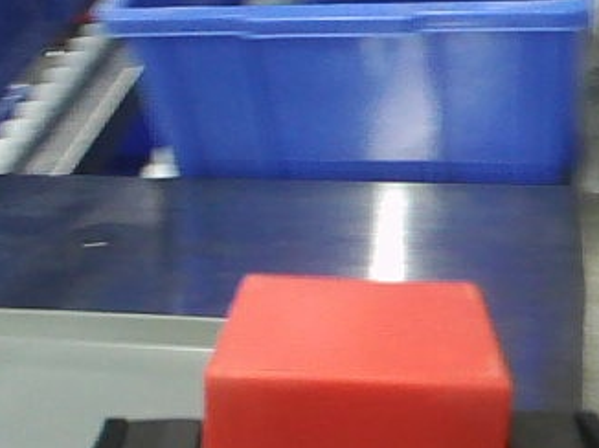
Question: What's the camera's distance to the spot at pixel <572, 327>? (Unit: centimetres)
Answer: 49.8 centimetres, roughly.

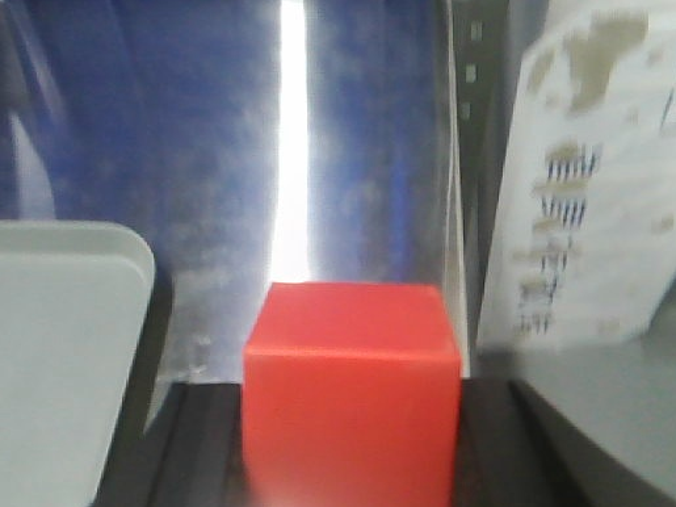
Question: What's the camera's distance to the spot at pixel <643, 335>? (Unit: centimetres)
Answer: 114.4 centimetres, roughly.

